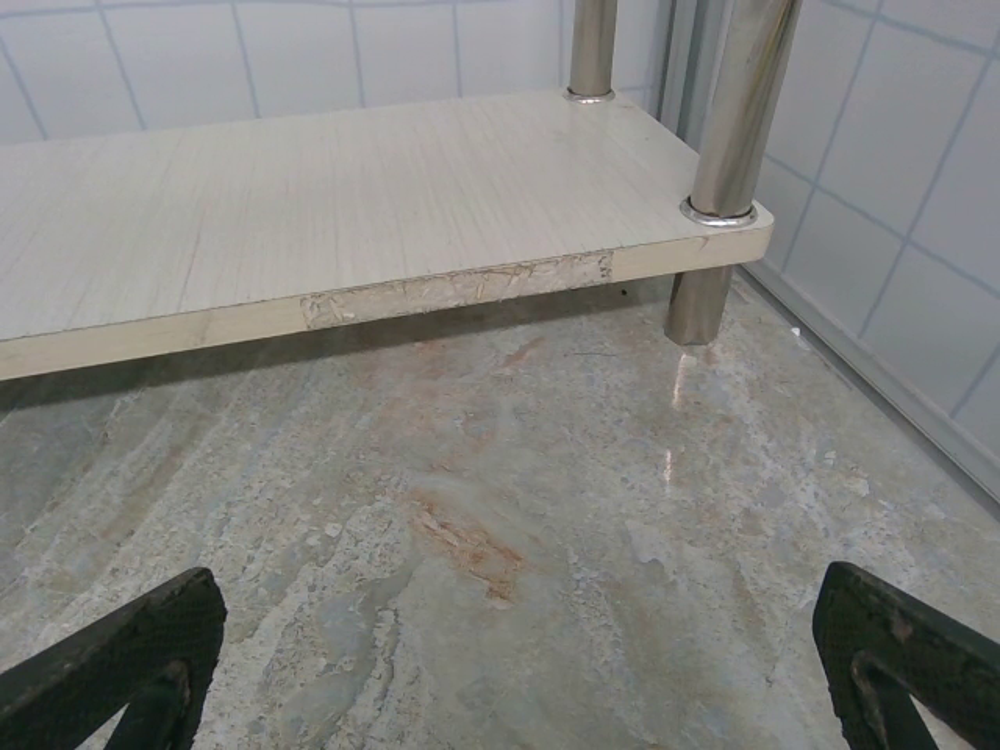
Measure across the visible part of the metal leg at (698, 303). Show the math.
True size ≈ 2.5 cm
Edges: (670, 298), (724, 309)
Size in the image = √((724 - 670)² + (309 - 298)²) = 55 px
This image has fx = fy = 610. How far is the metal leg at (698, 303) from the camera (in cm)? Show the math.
Depth = focal length × true size / size in the image = 610 × 2.5 / 55 = 27.7 cm
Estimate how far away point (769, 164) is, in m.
0.40
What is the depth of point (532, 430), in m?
0.25
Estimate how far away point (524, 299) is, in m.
0.32
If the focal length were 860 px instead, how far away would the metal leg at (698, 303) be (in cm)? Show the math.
Depth = focal length × true size / size in the image = 860 × 2.5 / 55 = 39.1 cm
